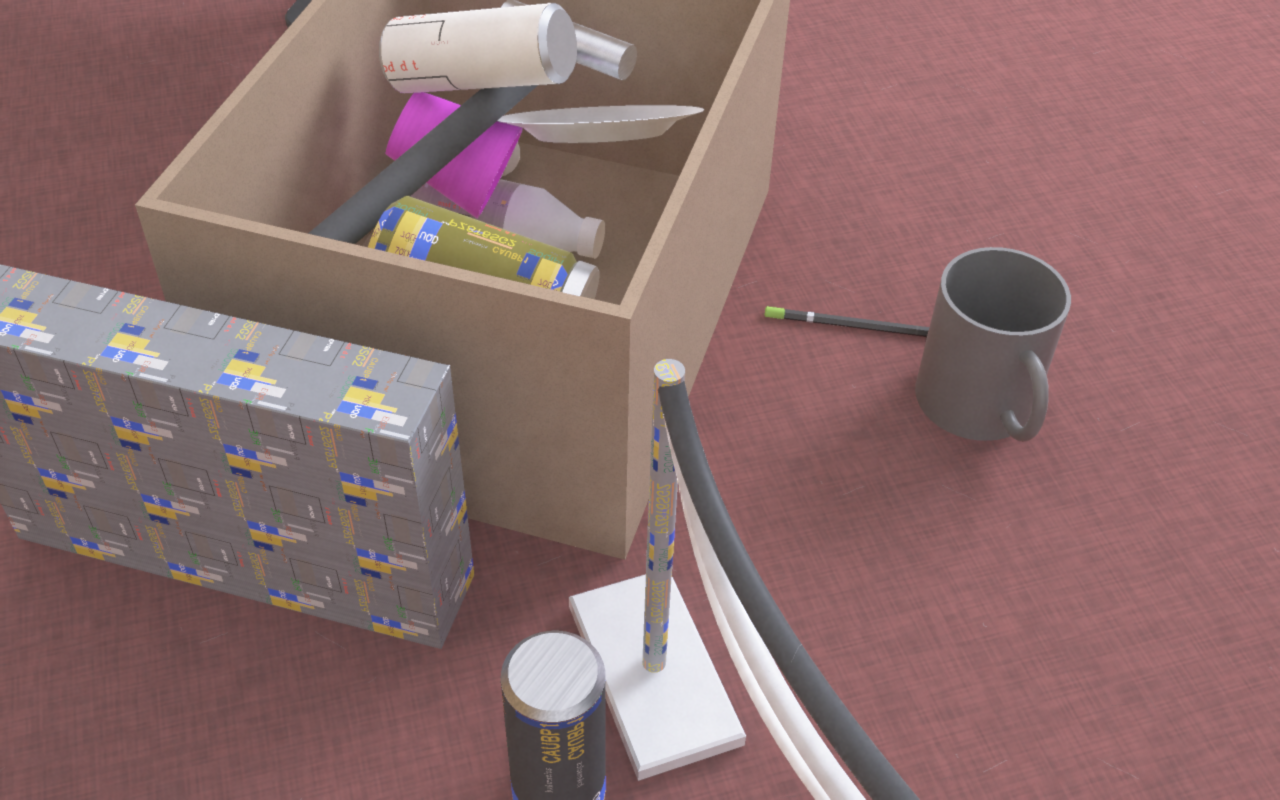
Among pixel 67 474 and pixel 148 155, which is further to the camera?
pixel 148 155

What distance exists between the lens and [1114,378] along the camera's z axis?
40.57 inches

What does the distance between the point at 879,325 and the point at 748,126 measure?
0.186 metres

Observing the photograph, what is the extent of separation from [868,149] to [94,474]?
70.1 cm

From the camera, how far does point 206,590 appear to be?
0.888m

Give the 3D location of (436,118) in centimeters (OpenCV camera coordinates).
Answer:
(-14.6, -20.2, 99.7)

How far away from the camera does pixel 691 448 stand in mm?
648

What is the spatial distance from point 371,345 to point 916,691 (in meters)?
0.391

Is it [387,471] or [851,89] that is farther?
[851,89]

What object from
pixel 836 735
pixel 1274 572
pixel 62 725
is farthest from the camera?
pixel 1274 572

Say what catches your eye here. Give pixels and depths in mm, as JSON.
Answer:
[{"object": "box", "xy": [233, 455], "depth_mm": 770}, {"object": "mug", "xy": [985, 362], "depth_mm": 931}]

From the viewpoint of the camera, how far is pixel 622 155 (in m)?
1.179

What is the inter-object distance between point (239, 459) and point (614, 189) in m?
0.487

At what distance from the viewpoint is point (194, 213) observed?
0.799m

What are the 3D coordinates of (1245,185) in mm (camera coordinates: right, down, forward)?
(517, -183, 1188)

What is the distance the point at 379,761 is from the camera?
81.0 centimetres

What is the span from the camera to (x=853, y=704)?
2.762ft

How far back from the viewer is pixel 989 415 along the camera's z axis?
0.967 metres
